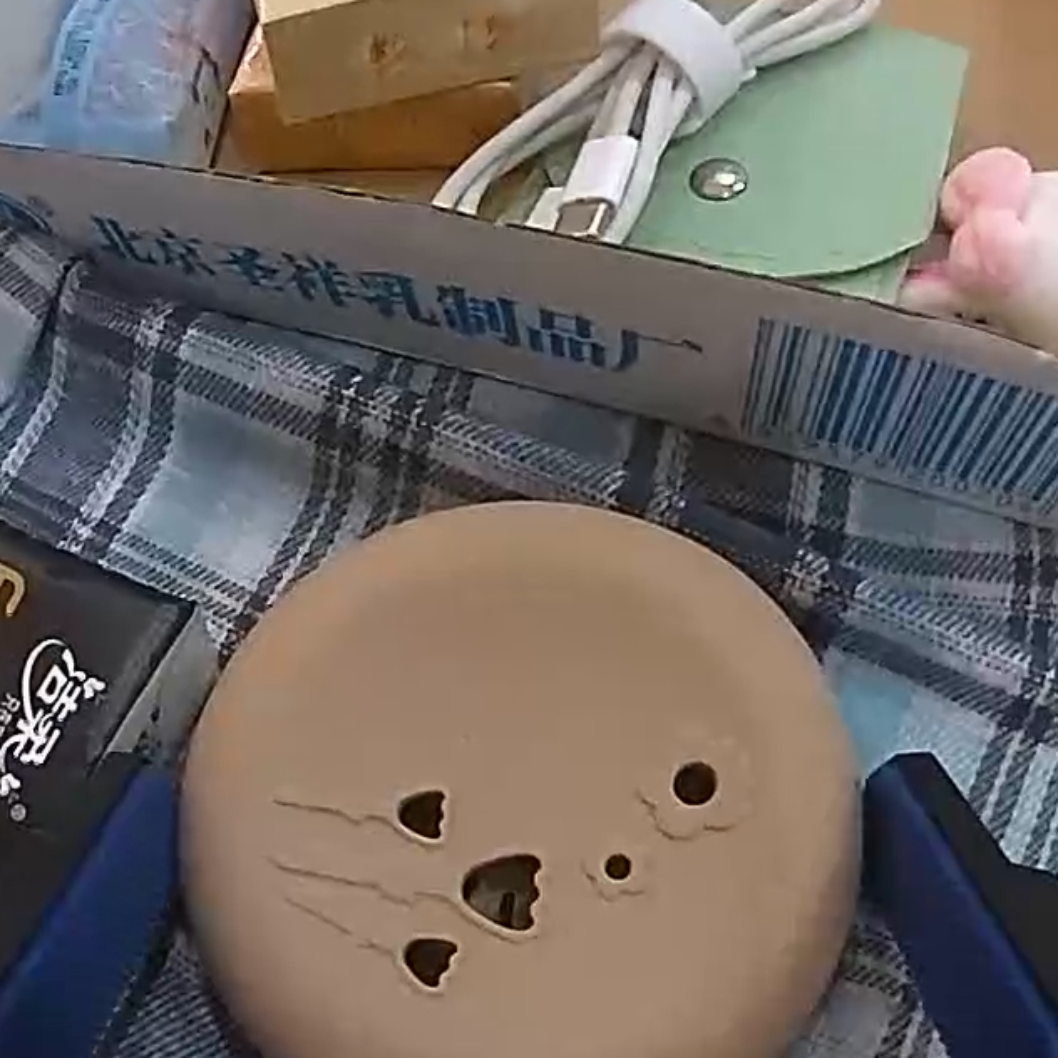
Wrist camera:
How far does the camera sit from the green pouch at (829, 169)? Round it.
16 centimeters.

